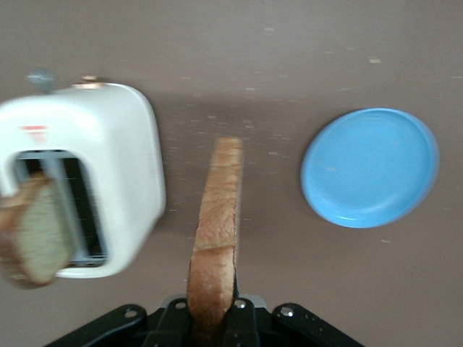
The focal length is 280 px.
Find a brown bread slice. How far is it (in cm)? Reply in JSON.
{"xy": [217, 210], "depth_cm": 14.7}
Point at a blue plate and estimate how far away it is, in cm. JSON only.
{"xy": [369, 168], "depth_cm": 44.5}
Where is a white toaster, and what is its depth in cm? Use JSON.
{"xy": [124, 144], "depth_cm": 32.2}
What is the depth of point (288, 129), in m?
0.43
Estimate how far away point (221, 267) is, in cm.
12.4
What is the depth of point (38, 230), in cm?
28.4
